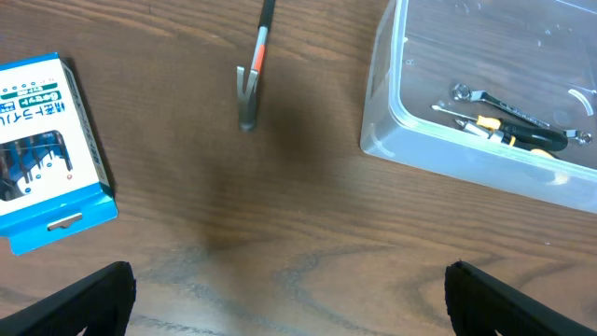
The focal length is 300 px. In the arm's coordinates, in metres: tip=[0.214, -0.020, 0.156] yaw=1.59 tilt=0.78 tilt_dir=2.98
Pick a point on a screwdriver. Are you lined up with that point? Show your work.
Screwdriver: at (548, 139)
Spot straight below the gripper: (262, 267)
Offset right in the picture ~ 0.293 m
Offset up in the picture ~ 0.131 m
Picture right, in the arm's axes = (cos(yaw), sin(yaw)) = (cos(1.59), sin(1.59)) = (-0.019, 1.000)
Picture up, in the arm's axes = (-sin(yaw), cos(yaw)) = (-1.000, -0.019)
Move = offset right * picture right + offset up * picture up = 0.293 * (-0.019, 1.000) + 0.131 * (-1.000, -0.019) = (-0.137, 0.291) m
New position = tip + move = (0.214, -0.020) + (-0.137, 0.291) = (0.077, 0.271) m
Distance to move = sqrt((-0.137)**2 + 0.291**2) = 0.322 m
Lined up (within 0.02 m)? 0.322 >= 0.02, so no
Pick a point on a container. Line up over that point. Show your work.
Container: at (508, 47)
Spot straight below the gripper: (262, 267)
Offset right in the picture ~ 0.287 m
Offset up in the picture ~ 0.259 m
Picture right, in the arm's axes = (cos(yaw), sin(yaw)) = (cos(1.59), sin(1.59)) = (-0.019, 1.000)
Picture up, in the arm's axes = (-sin(yaw), cos(yaw)) = (-1.000, -0.019)
Move = offset right * picture right + offset up * picture up = 0.287 * (-0.019, 1.000) + 0.259 * (-1.000, -0.019) = (-0.264, 0.282) m
New position = tip + move = (0.214, -0.020) + (-0.264, 0.282) = (-0.050, 0.262) m
Distance to move = sqrt((-0.264)**2 + 0.282**2) = 0.386 m
Lined up before moving (within 0.02 m)? 0.386 >= 0.02, so no
